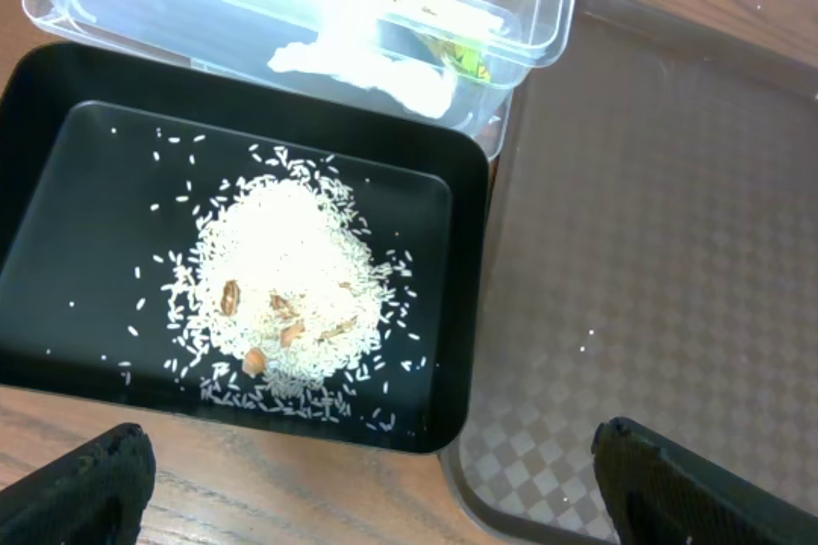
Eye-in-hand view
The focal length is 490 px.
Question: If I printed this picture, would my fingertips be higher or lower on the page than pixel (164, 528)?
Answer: higher

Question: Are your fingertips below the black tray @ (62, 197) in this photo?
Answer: yes

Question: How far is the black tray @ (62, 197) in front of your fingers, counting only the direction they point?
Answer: 0.207 m

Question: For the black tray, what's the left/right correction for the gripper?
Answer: 0.181 m left

